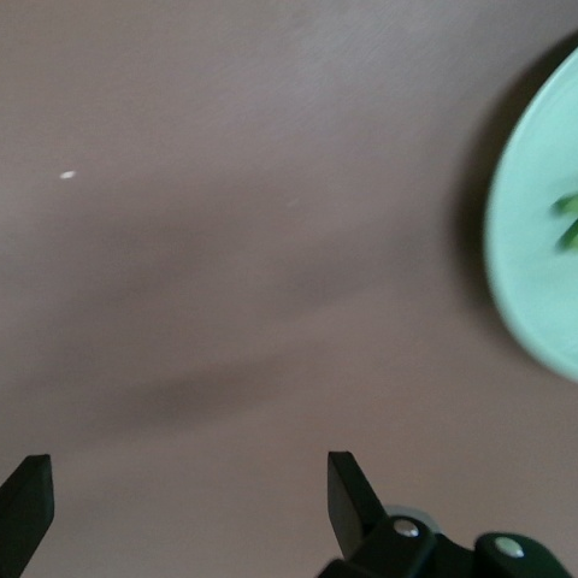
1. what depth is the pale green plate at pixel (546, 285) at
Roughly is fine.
About 254 mm
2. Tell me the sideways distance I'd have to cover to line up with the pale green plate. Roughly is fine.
Right 191 mm
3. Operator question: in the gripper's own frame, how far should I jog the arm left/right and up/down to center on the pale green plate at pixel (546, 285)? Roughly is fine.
Right 191 mm, then up 52 mm
